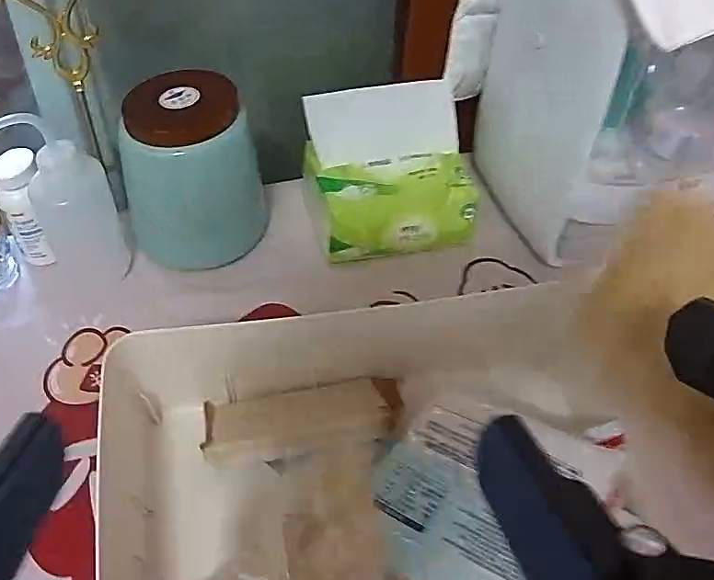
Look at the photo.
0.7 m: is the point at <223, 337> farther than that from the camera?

no

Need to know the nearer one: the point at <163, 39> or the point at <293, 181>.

point at <163, 39>

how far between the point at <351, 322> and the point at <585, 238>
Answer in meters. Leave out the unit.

0.235

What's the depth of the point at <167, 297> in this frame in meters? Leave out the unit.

0.433

